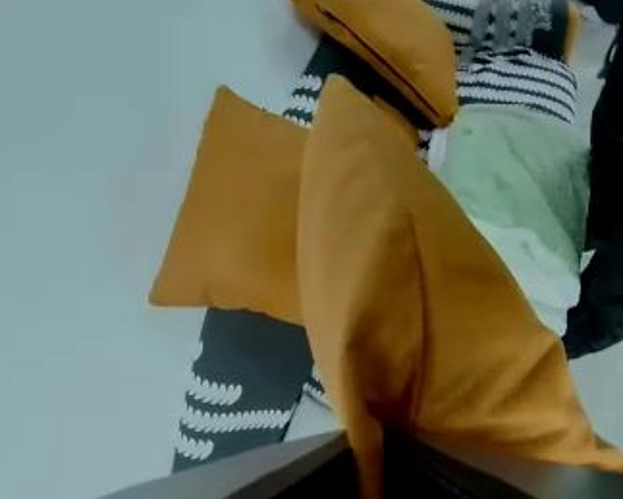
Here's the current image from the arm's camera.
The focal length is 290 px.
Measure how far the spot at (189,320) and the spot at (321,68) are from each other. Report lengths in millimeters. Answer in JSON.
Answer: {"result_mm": 658}
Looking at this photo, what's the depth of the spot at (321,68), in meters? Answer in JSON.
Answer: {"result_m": 0.688}
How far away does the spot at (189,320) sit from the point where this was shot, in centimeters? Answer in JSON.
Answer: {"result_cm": 55.8}
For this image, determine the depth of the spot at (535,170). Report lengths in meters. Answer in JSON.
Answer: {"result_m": 0.499}
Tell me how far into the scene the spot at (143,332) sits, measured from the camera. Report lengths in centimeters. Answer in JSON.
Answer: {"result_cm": 47.9}
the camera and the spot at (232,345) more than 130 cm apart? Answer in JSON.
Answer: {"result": false}
